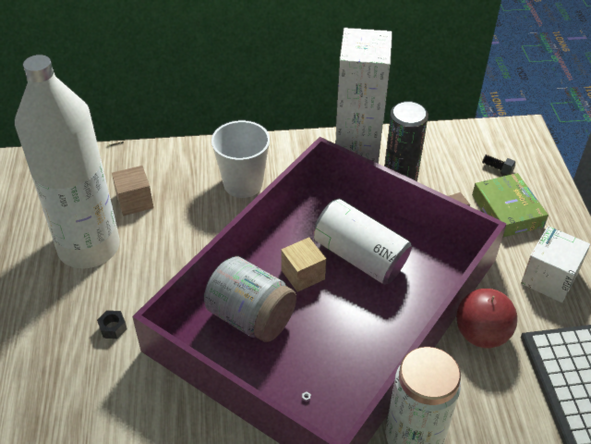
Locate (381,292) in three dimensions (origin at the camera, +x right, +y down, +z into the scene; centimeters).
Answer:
(11.6, 9.5, 105.8)

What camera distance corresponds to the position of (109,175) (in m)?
1.21

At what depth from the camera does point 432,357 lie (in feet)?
2.71

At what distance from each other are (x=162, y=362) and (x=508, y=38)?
8.181 feet

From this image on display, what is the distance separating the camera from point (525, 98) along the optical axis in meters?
2.83

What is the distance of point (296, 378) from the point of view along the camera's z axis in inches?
38.08

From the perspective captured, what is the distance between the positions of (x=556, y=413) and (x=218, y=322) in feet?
1.41

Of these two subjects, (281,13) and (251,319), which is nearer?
(251,319)

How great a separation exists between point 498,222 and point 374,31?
1.044 ft

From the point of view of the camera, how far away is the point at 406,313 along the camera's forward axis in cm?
103.6

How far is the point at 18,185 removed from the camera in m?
1.20

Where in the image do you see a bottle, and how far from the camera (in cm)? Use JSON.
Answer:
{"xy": [66, 167], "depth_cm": 95.1}

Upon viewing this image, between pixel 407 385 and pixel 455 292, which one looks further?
pixel 455 292

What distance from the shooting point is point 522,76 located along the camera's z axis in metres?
2.92

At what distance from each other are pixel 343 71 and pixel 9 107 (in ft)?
2.62

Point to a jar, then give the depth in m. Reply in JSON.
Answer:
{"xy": [249, 299], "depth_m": 0.957}

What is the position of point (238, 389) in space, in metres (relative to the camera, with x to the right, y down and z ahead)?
(-0.064, 0.189, 0.887)

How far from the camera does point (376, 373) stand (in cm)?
97.3

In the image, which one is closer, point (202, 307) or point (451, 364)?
point (451, 364)
